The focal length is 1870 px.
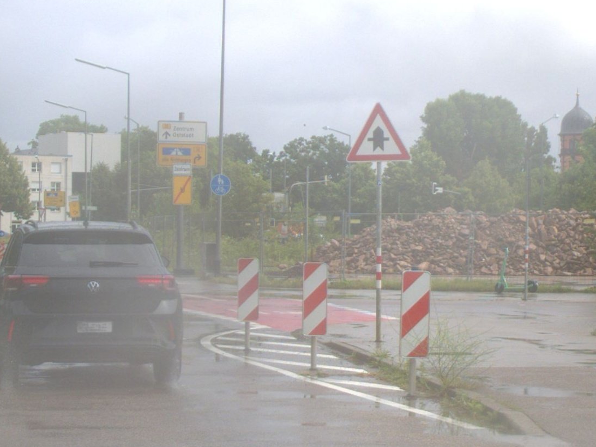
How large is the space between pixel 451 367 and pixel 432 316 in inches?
115

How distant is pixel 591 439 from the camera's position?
43.2 ft

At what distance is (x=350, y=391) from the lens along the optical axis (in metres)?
19.3

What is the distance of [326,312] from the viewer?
19.4 m

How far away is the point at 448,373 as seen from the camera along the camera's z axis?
1928 centimetres

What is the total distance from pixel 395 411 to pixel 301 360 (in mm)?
3292

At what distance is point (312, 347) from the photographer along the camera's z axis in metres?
19.4

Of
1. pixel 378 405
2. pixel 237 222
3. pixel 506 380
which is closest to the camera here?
pixel 506 380

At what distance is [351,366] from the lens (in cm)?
1956

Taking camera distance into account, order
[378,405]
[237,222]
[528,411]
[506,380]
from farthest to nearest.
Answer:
[237,222] > [378,405] > [506,380] > [528,411]

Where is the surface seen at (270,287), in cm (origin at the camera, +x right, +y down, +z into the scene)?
(-33, 76, 2256)

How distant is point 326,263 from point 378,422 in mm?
3507

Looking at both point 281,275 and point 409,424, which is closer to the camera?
point 409,424

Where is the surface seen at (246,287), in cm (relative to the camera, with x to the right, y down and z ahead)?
(-62, 76, 2253)

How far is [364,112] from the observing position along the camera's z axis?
19320 mm

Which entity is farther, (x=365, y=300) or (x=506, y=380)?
(x=365, y=300)

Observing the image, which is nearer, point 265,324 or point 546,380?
point 546,380

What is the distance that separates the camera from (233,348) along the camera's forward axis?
2253 cm

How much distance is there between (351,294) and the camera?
63.7ft

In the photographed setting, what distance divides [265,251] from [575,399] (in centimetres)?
466

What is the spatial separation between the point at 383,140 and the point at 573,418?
7.76 m

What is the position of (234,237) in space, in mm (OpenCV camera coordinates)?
(-765, 173, 22674)

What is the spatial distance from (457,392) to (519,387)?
0.55m
